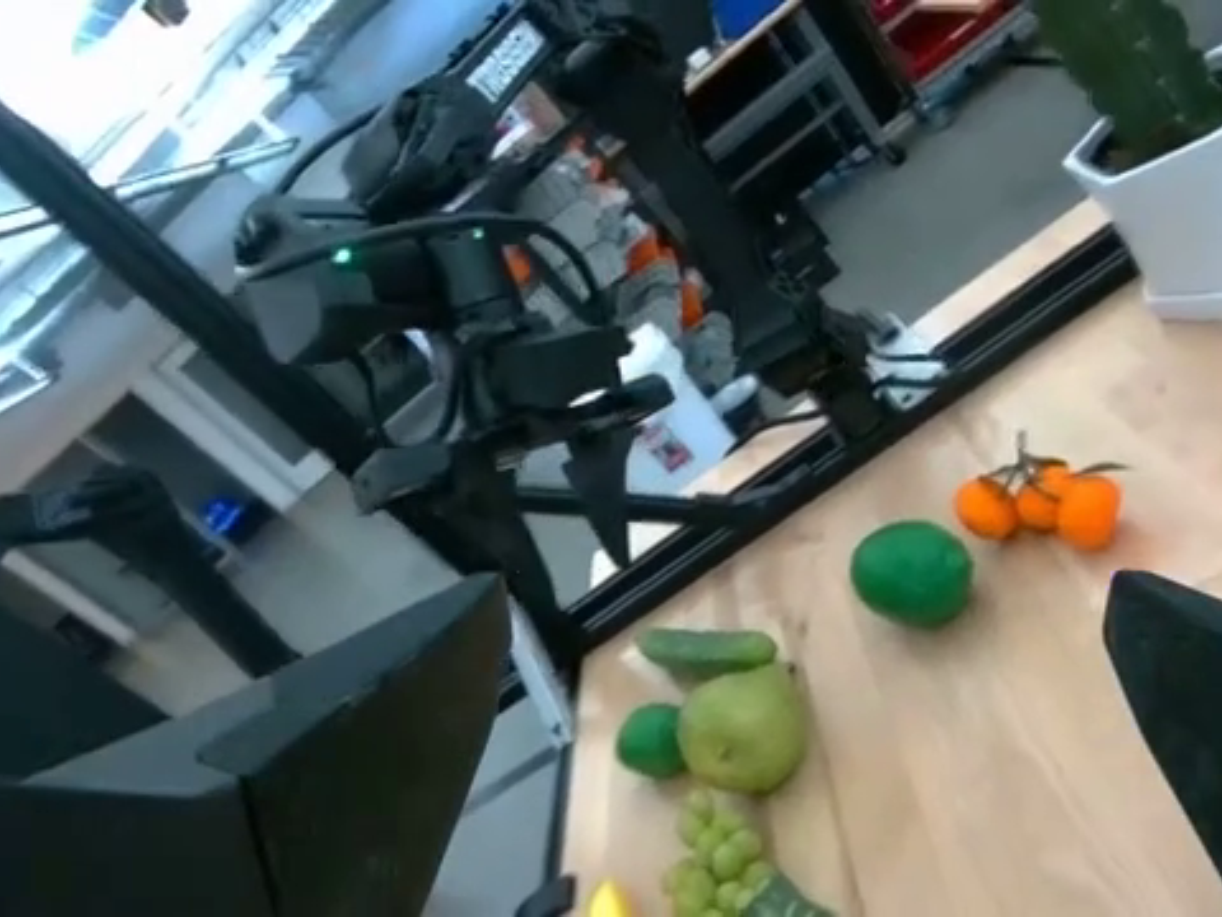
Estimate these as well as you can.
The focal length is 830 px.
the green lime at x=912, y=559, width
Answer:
0.076 m
